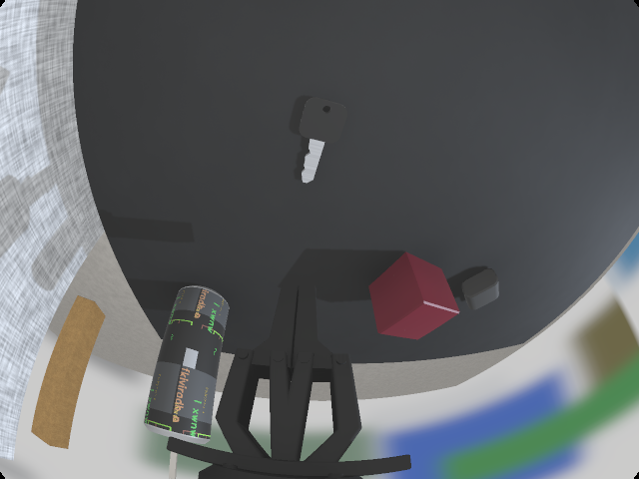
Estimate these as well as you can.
As the crow flies, the charger at [480, 288] to the can at [188, 366] is 26.0 cm.
Measured from the camera, the can at [188, 366] is 14.6 cm away.
In camera coordinates, the spot at pixel [425, 154] has a depth of 12.8 cm.
Comparing the spot at pixel [476, 192] with the key at [319, 131], the object at greater depth is the spot at pixel [476, 192].
